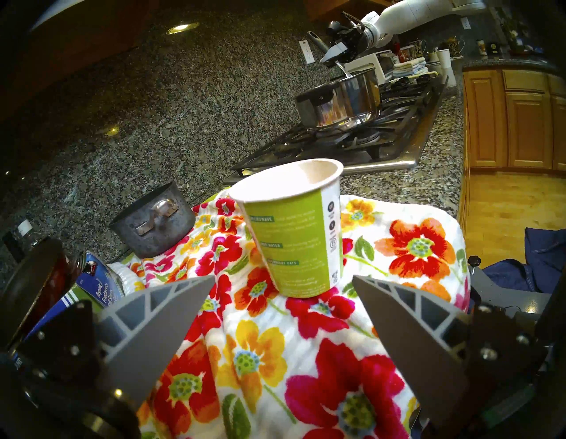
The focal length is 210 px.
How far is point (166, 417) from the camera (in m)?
0.122
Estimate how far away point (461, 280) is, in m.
0.153
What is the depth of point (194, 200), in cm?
63.2
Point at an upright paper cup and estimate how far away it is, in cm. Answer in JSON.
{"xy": [293, 233], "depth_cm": 14.0}
